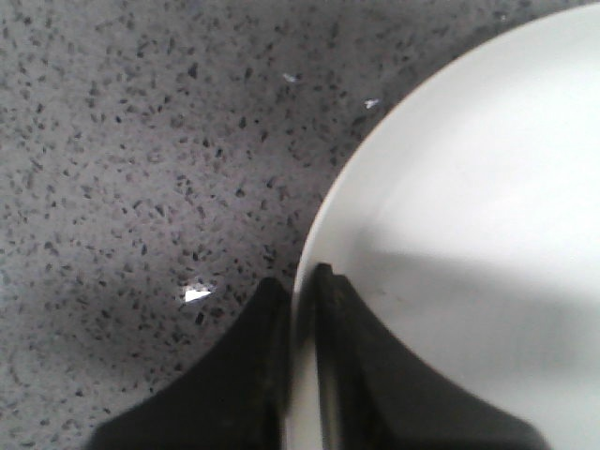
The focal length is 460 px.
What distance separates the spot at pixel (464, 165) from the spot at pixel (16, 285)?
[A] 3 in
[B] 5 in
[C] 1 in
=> B
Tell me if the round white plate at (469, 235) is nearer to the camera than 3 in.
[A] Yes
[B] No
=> B
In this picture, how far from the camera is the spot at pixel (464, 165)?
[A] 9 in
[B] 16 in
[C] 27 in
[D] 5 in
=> D
